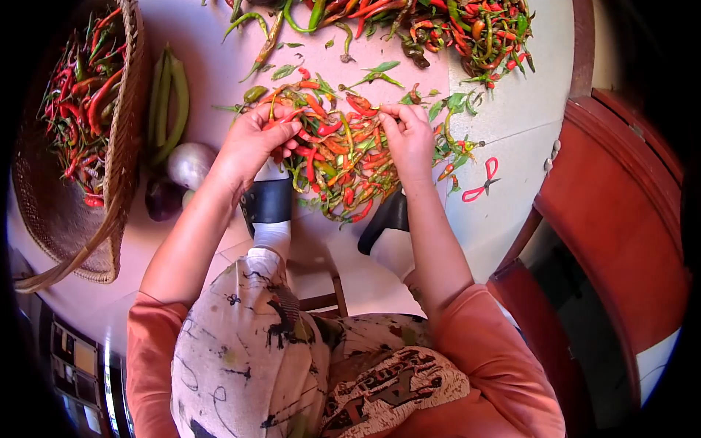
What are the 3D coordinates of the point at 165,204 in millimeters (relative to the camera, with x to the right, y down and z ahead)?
(-315, -24, 290)

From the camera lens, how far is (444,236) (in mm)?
300

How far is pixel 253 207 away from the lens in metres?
0.36

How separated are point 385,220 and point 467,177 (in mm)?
276

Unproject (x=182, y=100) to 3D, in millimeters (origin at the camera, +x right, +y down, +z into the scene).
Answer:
(-244, -170, 225)

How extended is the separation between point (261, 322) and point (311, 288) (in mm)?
565

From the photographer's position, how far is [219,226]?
23.2 centimetres

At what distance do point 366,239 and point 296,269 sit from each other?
0.935ft

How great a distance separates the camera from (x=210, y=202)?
0.678ft

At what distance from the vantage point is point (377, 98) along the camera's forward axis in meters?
0.34

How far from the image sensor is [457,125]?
42.9 cm

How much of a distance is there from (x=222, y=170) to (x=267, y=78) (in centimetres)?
16.4

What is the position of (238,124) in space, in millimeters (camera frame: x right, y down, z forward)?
(-130, -108, 223)

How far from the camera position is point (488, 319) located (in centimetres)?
21.3

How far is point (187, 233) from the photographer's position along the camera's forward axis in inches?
7.73

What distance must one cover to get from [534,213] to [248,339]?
4.544 feet

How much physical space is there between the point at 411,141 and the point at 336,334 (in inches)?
13.19

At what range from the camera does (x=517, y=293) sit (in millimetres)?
1468
